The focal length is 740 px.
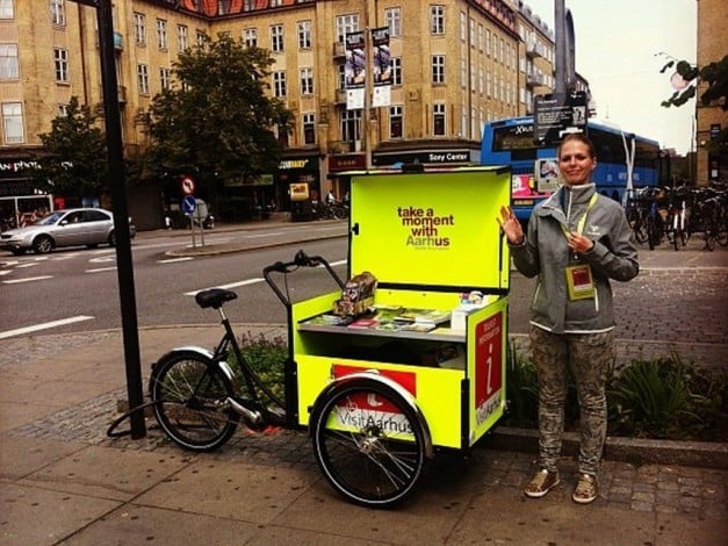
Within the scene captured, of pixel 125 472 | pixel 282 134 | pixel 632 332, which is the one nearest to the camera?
pixel 125 472

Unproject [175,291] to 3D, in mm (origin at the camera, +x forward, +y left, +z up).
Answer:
(13651, 3493, -334)

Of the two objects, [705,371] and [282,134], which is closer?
[705,371]

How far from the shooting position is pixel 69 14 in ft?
123

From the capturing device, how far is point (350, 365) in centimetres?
388

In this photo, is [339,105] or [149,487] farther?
[339,105]

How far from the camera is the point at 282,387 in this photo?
547 centimetres

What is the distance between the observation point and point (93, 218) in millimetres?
26914

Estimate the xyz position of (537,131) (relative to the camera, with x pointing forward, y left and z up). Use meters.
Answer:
(11.23, -2.64, 2.16)

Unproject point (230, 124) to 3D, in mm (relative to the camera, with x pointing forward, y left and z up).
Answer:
(41537, 7544, 8365)

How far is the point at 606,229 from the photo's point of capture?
3.57 metres

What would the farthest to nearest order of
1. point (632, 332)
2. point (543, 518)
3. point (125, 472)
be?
point (632, 332), point (125, 472), point (543, 518)

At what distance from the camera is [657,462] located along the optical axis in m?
4.15

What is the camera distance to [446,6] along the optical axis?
49808 mm

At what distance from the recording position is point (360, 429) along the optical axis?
3.85 m

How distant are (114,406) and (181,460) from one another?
1601mm

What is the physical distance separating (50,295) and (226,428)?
10.5m

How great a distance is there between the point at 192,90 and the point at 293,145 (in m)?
13.2

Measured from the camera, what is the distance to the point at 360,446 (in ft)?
12.6

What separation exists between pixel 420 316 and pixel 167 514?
5.83 ft

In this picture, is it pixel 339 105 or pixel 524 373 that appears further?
pixel 339 105

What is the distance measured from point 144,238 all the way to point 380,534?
31781 millimetres

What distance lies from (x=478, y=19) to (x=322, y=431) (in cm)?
5207
